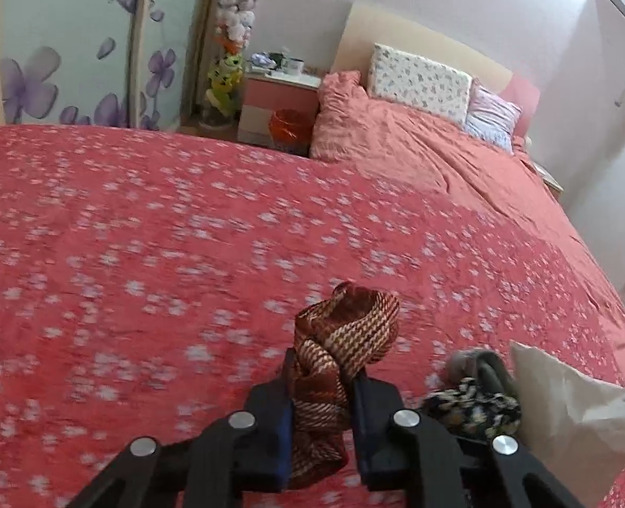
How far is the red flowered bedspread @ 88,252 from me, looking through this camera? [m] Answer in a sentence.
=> The red flowered bedspread @ 88,252 is at a depth of 0.190 m.
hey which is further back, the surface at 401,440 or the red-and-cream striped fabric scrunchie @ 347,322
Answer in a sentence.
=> Of the surface at 401,440 and the red-and-cream striped fabric scrunchie @ 347,322, the one with the larger depth is the red-and-cream striped fabric scrunchie @ 347,322.
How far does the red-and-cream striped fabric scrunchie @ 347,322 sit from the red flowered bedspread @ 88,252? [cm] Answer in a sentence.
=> distance from the red flowered bedspread @ 88,252 to the red-and-cream striped fabric scrunchie @ 347,322 is roughly 18.9 cm
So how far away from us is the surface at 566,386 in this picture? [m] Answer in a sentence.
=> The surface at 566,386 lies at roughly 0.132 m from the camera.
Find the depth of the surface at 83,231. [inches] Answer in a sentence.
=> The surface at 83,231 sits 7.9 in from the camera.
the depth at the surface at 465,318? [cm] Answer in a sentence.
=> From the viewpoint of this photo, the surface at 465,318 is 24.0 cm away.
